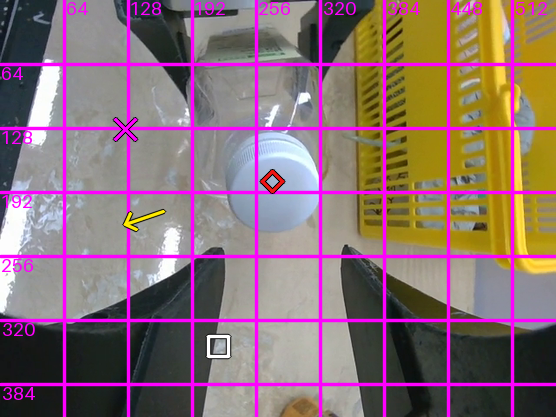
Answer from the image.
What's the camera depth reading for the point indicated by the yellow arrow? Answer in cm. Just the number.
36.1
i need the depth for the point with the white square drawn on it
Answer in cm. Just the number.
39.6
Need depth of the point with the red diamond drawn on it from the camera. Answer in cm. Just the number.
14.0
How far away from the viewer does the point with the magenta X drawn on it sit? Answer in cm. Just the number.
36.9
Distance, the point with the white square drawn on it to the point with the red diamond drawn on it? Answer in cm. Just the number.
31.4
